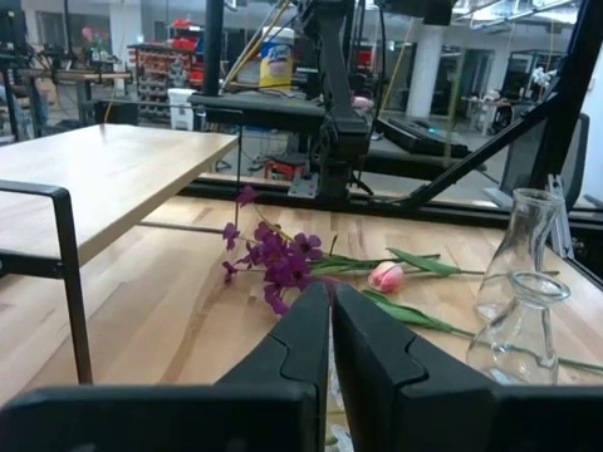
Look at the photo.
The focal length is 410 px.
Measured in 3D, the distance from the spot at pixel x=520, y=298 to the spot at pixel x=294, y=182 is 20.9 inches.
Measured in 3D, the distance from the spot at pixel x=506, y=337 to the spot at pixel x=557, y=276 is 12.0 inches.
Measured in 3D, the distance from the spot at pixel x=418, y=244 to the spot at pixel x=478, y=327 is 8.6 inches.
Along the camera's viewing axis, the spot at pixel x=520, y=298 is 12.8 inches out.
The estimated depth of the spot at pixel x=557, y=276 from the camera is 22.7 inches.
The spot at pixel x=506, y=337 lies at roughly 13.4 inches from the camera.
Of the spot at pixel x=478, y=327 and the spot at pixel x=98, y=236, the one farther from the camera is the spot at pixel x=478, y=327.
